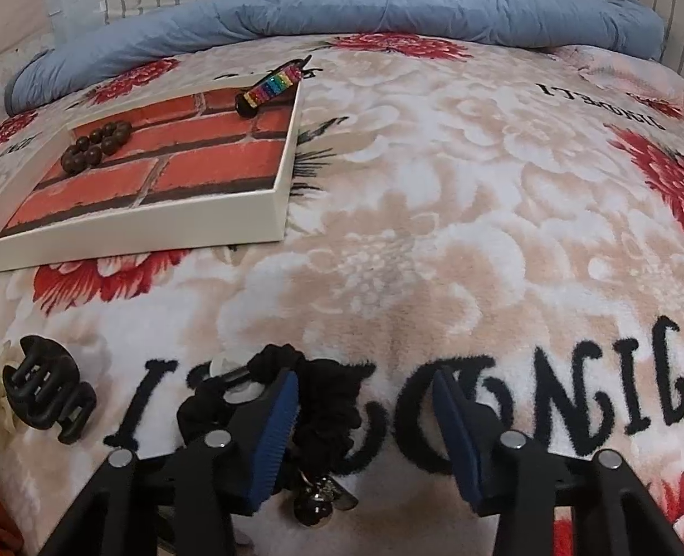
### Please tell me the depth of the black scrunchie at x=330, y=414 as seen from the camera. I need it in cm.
11.5 centimeters

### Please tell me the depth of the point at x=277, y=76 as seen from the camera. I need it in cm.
27.7 centimeters

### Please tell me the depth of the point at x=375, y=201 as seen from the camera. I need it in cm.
20.7 centimeters

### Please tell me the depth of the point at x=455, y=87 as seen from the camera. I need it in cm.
34.2 centimeters

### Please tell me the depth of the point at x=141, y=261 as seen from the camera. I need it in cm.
18.6 centimeters

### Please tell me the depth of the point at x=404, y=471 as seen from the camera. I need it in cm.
10.7 centimeters

